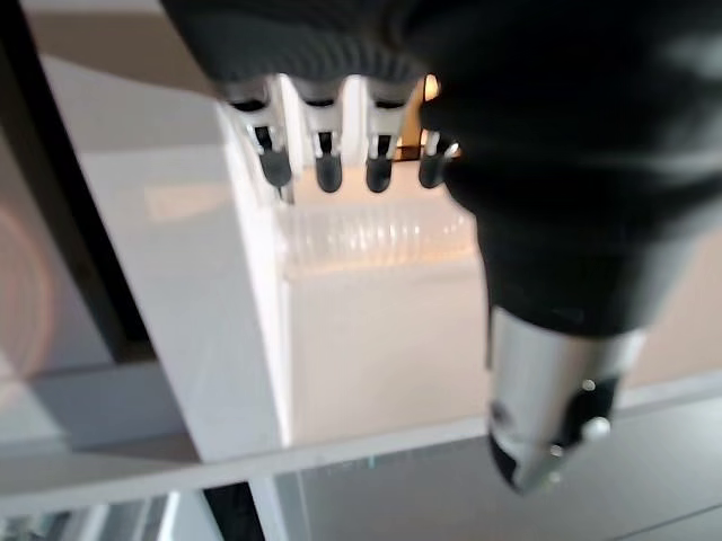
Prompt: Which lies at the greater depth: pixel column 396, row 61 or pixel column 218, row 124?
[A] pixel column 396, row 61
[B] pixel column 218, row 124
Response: [B]

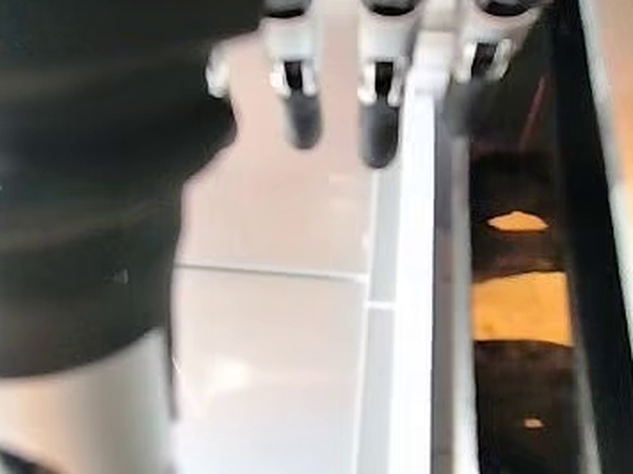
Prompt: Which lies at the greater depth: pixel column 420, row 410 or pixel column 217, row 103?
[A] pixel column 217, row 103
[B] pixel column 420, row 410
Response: [B]

